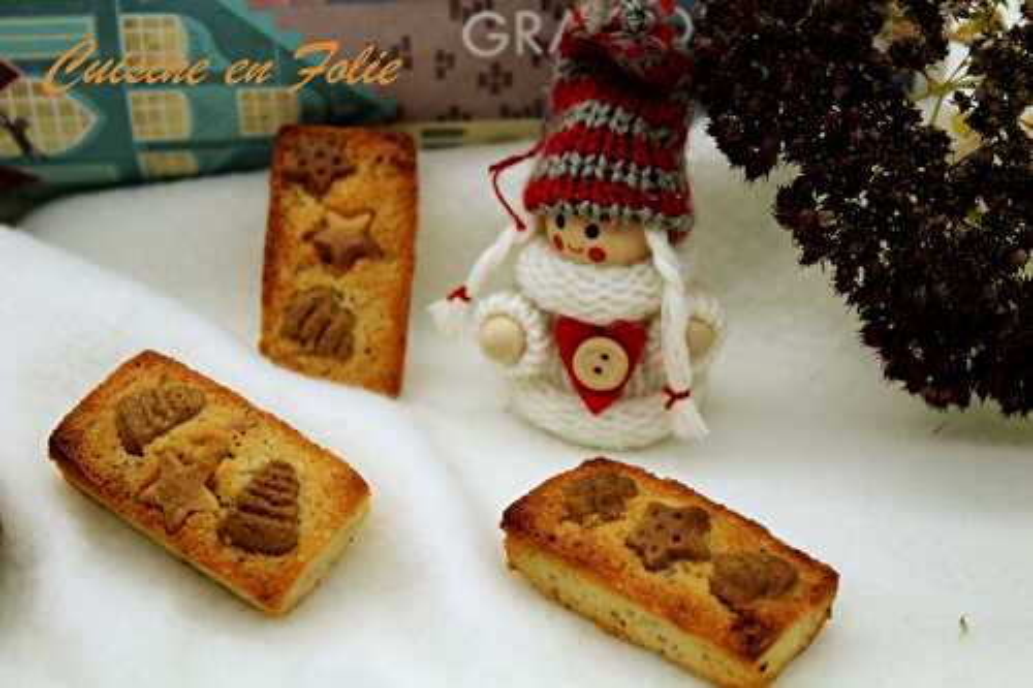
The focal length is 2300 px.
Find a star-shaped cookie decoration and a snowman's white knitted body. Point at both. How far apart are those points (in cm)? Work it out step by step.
Star-shaped cookie decoration: at (178, 490), depth ≈ 61.8 cm
Snowman's white knitted body: at (600, 308), depth ≈ 64.8 cm
Gap across the image ≈ 12.5 cm
Depth gap = 64.8 - 61.8 = 3.0 cm
Distance = √(gap across the image² + depth gap²) = √(12.5² + 3.0²) = 12.9 cm
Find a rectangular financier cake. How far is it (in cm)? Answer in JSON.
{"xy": [211, 480], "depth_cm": 62.4}
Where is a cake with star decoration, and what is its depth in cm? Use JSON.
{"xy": [339, 255], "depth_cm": 69.3}
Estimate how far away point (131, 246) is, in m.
0.734
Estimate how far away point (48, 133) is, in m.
0.727
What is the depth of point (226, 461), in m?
0.630
